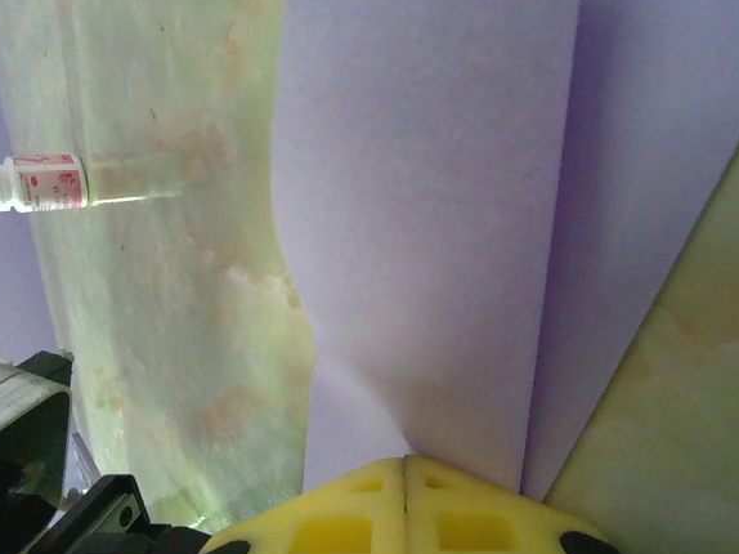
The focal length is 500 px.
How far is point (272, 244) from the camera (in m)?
0.123
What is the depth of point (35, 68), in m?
0.323
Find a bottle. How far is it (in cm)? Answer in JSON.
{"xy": [23, 183], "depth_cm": 25.3}
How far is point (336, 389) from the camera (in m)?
0.110
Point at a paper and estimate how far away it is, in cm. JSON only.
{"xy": [424, 84], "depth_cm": 7.1}
